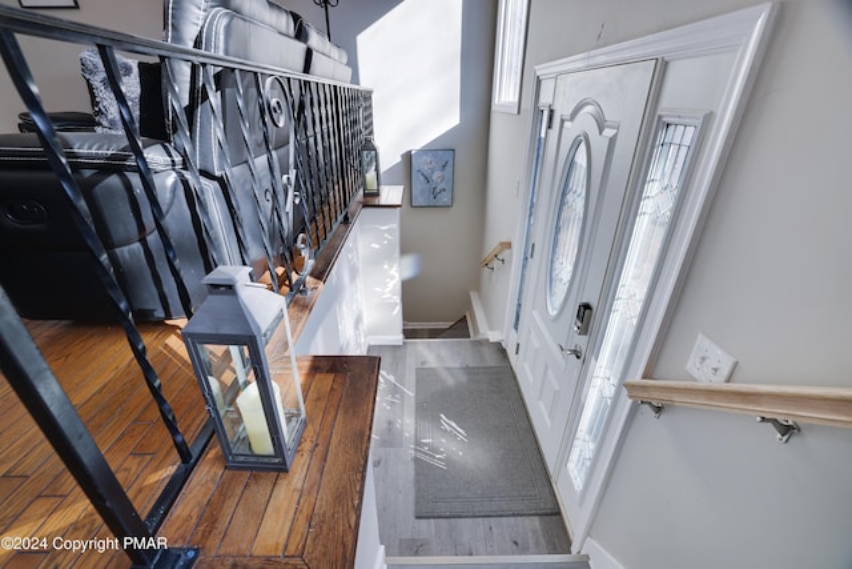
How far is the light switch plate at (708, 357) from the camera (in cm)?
99.7
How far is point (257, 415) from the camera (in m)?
0.762
